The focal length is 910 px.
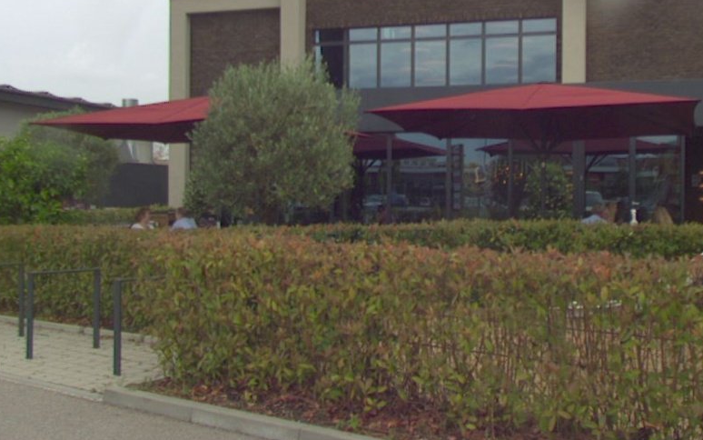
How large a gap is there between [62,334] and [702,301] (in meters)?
7.75

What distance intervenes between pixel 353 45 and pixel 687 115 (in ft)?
40.7

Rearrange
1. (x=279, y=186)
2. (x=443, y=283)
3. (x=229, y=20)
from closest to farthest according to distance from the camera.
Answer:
(x=443, y=283) < (x=279, y=186) < (x=229, y=20)

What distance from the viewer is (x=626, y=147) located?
19633 mm

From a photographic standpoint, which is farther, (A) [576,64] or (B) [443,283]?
(A) [576,64]

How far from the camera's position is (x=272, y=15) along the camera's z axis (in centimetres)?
2457

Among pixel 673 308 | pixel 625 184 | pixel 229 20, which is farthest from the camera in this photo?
pixel 229 20

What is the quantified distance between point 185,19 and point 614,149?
13.0m

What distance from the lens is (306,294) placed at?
226 inches

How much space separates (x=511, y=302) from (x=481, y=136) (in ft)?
39.3

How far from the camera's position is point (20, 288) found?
32.5 feet

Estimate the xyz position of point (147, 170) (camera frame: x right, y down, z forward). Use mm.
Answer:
(-8170, -1950, 36548)

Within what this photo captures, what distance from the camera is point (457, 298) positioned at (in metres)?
5.16

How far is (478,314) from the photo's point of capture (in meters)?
5.01

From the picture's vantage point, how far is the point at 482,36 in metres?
22.9

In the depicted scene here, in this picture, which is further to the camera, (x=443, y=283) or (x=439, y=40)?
(x=439, y=40)

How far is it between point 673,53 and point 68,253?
52.2ft

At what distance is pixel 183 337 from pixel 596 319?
5313 mm

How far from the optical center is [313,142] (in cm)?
914

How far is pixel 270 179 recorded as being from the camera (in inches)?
368

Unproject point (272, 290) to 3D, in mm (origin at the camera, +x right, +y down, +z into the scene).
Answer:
(-513, 449, 5977)

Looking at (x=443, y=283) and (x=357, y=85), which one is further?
(x=357, y=85)

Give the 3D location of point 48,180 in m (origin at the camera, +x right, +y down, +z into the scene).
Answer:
(-4.42, -0.56, 13.35)
